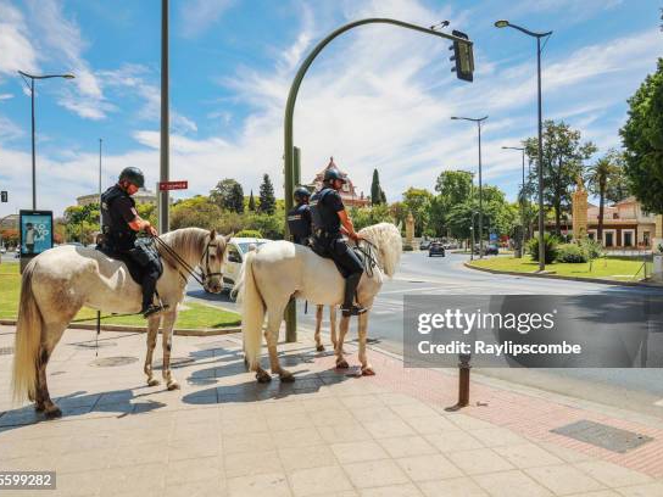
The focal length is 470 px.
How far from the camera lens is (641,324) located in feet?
33.9

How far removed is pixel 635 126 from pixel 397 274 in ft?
82.0

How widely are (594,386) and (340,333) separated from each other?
3.59 metres

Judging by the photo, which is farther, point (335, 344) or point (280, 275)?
point (335, 344)

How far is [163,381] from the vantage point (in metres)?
6.62

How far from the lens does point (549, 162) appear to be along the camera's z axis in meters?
56.7

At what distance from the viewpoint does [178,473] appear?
391cm

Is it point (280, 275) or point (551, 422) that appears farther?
point (280, 275)

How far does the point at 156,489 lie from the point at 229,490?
1.86 ft

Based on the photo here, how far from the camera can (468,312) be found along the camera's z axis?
12502 mm

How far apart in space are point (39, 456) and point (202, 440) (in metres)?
1.42

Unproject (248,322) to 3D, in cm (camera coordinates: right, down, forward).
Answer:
(-113, 99, 638)

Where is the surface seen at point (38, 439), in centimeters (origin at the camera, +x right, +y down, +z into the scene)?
(-288, 187, 467)

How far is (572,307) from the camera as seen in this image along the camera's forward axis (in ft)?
43.1

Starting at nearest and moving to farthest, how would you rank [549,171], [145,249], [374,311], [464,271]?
[145,249], [374,311], [464,271], [549,171]

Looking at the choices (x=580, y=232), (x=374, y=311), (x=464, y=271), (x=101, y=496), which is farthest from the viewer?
(x=580, y=232)

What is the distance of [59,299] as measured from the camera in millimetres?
5349

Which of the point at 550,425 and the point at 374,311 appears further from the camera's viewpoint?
the point at 374,311

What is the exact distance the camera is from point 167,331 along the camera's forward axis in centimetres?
643

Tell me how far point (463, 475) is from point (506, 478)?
331 mm

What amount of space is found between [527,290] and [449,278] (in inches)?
260

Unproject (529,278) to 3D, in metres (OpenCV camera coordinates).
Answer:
(10.58, 1.59, 25.09)

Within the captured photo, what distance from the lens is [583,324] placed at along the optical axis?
34.3 ft
